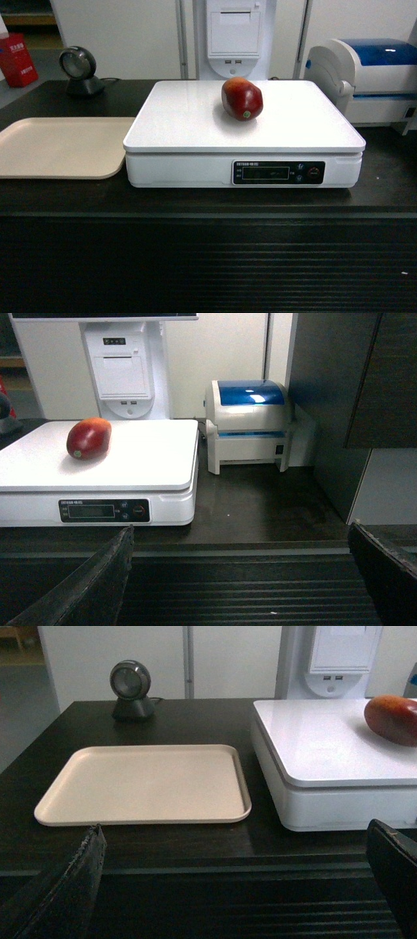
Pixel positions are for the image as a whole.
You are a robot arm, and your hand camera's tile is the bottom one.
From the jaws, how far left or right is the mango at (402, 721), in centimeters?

24.3 centimeters to the right

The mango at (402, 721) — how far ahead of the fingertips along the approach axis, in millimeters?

302 millimeters

